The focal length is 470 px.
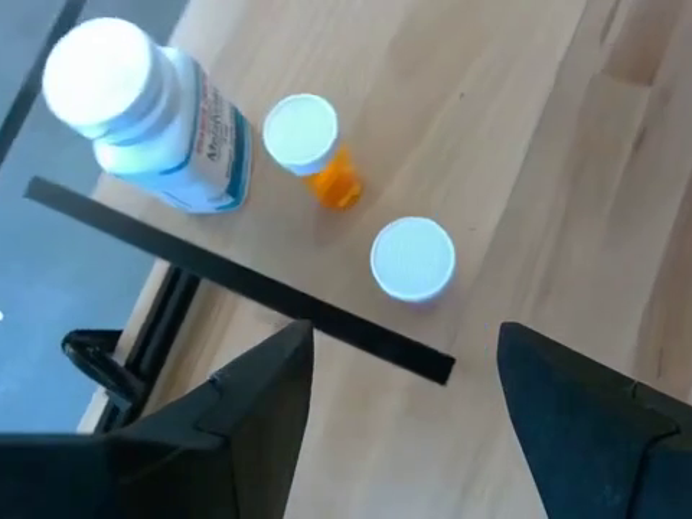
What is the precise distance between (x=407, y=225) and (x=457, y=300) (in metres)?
0.066

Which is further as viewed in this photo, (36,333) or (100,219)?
(36,333)

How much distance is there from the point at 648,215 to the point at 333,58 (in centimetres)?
25.4

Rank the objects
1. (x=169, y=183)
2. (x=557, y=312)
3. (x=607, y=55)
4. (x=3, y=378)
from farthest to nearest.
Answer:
(x=3, y=378) → (x=607, y=55) → (x=557, y=312) → (x=169, y=183)

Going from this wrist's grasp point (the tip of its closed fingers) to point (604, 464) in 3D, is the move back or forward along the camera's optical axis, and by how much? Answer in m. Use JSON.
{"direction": "back", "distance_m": 0.042}

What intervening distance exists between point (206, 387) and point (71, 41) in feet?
0.466

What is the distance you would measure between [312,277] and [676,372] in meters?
0.267

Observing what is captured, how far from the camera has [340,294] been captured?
0.210 metres

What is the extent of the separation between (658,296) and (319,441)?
10.49 inches

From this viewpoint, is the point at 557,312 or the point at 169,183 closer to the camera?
the point at 169,183

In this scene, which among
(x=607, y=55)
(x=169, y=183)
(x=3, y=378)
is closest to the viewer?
(x=169, y=183)

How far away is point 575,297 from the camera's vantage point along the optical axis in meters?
0.327

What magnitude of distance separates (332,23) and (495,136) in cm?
10.2

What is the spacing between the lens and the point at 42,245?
56.65 inches

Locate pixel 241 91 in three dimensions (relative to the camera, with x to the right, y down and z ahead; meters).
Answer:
(-0.053, -0.085, 0.240)

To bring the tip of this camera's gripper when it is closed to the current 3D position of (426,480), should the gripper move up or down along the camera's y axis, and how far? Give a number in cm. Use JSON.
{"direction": "down", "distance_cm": 13.8}

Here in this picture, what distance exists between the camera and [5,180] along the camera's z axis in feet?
4.961

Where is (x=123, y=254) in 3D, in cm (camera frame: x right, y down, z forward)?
(-63.7, -1.4, 137.3)

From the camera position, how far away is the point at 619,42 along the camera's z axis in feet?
1.166

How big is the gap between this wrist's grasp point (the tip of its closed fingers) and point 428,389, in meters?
0.246

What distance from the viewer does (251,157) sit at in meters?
0.227

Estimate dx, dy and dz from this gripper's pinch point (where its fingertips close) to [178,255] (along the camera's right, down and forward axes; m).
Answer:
(-0.084, -0.021, 0.084)

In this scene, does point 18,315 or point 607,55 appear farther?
point 18,315

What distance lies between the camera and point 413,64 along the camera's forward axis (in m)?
0.225

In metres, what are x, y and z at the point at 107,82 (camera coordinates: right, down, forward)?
(-0.076, -0.056, 0.153)

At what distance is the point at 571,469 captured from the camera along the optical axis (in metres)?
0.075

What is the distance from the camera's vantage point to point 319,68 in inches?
9.22
